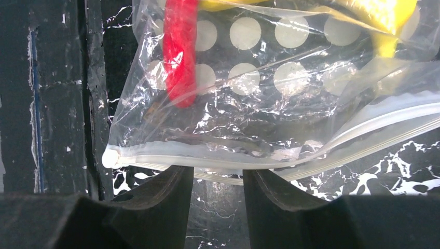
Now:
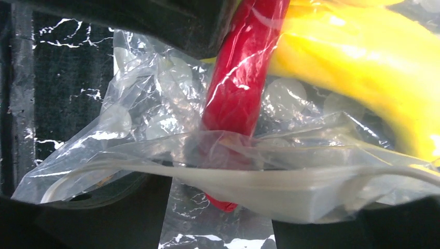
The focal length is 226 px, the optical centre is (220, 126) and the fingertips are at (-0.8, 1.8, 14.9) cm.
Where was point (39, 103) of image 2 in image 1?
[109, 72]
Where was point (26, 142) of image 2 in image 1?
[99, 111]
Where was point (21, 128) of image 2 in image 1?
[95, 101]
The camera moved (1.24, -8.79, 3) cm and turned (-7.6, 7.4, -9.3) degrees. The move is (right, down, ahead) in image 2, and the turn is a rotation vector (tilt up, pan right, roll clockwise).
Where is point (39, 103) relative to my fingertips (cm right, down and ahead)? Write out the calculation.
Same point in image 1: (109, 72)
Lens distortion: small
With the camera's turn undone = (109, 72) rotated by (7.6, -7.4, 9.3) degrees = (78, 11)
Disparity in y = 11 - 103 = -92 px
Pixels from centre = 11 - 126 = -115 px
Depth = (focal length · move down - pixels from centre · move ahead) / disparity = (226 · (-8.79) - (-115) · 3) / (-92) = (-1986.54 - (-345)) / (-92) = -1641.54 / (-92) = 17.8 cm
Right of the camera ≈ -14.5 cm
Down from the camera ≈ -1.9 cm
Offset = (right, down, depth) - fingertips = (-14.5, -1.9, 17.8) - (-0.8, 1.8, 14.9) = (-13.7, -3.7, 2.9) cm
Between the fingers? no
